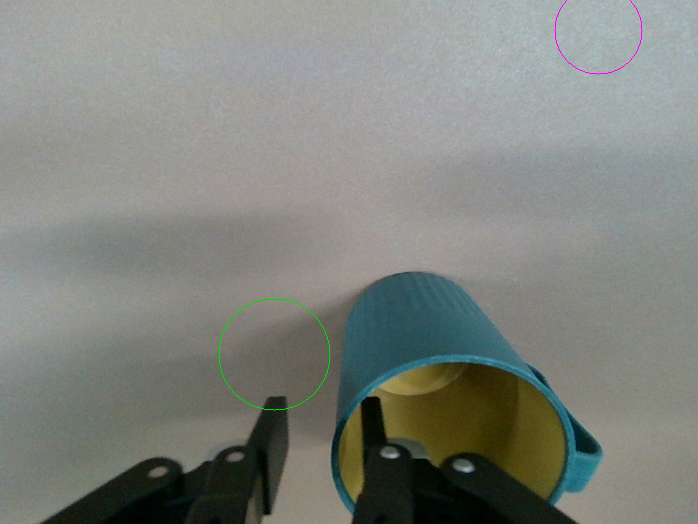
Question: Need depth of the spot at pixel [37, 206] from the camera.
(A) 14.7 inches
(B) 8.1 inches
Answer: (B) 8.1 inches

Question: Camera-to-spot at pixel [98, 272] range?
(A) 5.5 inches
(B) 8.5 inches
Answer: (B) 8.5 inches

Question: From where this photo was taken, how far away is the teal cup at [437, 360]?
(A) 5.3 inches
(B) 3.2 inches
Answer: (A) 5.3 inches

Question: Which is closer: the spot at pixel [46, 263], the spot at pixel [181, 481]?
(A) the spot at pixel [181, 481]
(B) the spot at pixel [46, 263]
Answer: (A) the spot at pixel [181, 481]

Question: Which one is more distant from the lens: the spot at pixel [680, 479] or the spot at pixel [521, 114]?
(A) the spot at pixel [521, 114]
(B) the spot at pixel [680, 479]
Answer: (B) the spot at pixel [680, 479]

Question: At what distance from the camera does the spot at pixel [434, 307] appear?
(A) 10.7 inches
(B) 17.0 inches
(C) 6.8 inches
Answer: (C) 6.8 inches

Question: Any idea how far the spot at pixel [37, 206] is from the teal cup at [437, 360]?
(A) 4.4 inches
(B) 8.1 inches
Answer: (B) 8.1 inches

